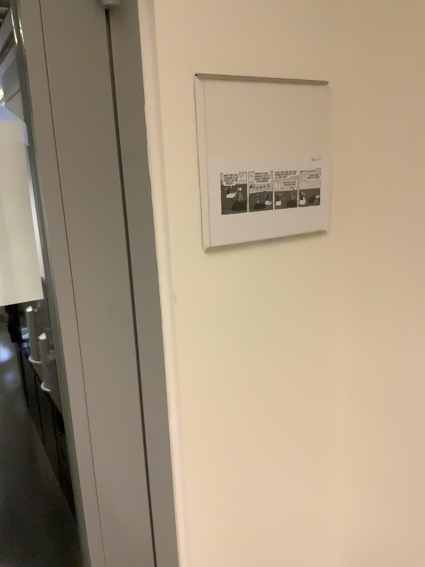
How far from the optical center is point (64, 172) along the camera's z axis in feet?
1.77

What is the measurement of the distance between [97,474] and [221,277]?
31 centimetres

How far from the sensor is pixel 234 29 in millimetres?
591

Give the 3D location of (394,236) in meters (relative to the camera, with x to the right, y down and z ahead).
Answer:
(0.25, -0.06, 0.66)

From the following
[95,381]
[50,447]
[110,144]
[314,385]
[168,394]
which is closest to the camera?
[110,144]

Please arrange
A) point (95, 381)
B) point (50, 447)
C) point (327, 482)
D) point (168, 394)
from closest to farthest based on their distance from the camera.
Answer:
point (95, 381) → point (168, 394) → point (327, 482) → point (50, 447)

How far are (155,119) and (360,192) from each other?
33 cm

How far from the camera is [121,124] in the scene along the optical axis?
561 mm

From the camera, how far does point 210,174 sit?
61 cm

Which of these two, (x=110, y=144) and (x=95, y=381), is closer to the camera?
(x=110, y=144)

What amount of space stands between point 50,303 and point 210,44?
0.38 meters

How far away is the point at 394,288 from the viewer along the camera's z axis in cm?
67

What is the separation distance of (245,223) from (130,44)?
10.2 inches

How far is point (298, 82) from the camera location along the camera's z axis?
0.65 meters

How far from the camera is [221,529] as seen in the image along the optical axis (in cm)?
74

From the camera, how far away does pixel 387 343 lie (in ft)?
2.30

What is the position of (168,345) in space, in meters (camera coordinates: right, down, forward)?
(-0.06, 0.09, 0.64)

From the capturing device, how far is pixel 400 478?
28.3 inches

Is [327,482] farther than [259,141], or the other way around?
[327,482]

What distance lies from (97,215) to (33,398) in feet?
8.57

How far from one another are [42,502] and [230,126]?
237cm

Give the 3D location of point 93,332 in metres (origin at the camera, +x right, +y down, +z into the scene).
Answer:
(-0.15, 0.07, 0.60)
